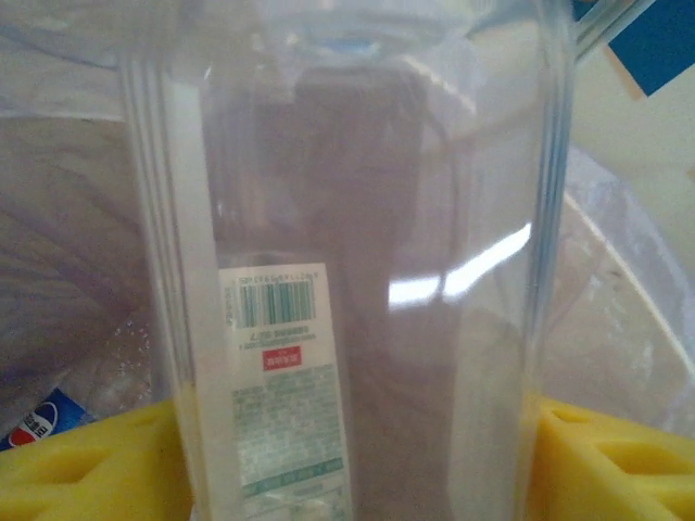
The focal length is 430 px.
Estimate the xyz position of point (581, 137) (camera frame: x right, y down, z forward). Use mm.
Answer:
(374, -197, 679)

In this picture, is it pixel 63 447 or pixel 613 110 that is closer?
pixel 63 447

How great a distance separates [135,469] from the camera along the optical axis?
0.223 ft

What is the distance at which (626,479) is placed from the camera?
60 millimetres

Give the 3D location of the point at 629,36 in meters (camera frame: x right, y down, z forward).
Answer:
(0.393, -0.313, 0.591)

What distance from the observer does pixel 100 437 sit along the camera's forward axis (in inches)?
2.87

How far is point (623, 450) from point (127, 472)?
0.081m

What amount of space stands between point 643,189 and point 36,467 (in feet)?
2.492

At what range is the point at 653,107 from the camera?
23.34 inches

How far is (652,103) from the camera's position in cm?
59.3

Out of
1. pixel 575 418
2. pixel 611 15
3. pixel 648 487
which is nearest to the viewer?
pixel 648 487

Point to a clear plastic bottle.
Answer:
(358, 272)

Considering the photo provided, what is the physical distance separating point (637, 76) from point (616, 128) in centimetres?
7.3

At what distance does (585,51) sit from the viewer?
0.629m

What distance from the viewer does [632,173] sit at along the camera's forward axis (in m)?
0.636

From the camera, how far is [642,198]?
635 mm

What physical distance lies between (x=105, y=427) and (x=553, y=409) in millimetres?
84

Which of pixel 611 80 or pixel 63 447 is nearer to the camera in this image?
pixel 63 447
